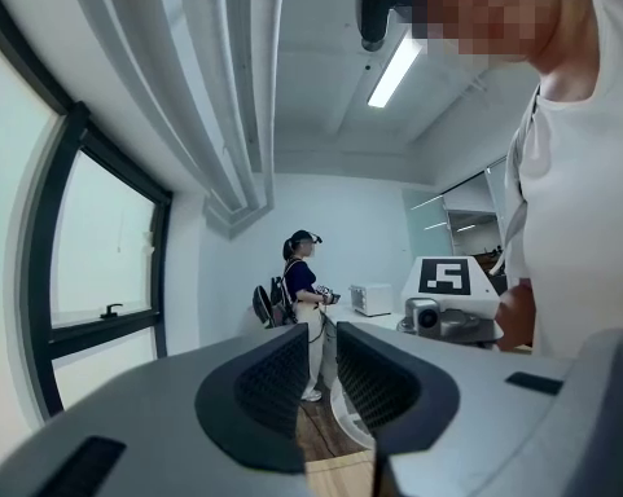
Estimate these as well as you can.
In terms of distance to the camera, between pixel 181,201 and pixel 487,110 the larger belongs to pixel 487,110.
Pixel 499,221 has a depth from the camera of 1.96m.
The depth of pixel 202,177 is 1.26m.
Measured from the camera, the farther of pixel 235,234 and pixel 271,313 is pixel 235,234.
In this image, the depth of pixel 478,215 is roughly 2.47m.
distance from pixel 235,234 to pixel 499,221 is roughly 3.41m
